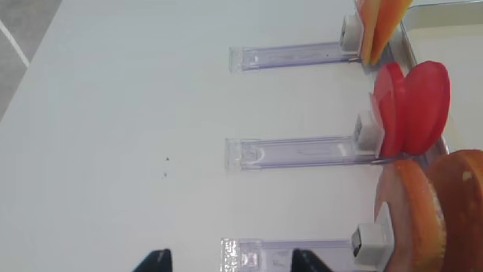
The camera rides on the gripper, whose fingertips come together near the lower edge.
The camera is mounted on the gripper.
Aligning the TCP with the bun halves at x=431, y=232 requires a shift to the right.
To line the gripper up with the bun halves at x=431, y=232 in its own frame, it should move 4.6 inches right and 1.8 inches down.
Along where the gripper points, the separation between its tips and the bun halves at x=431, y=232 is 3.8 inches.
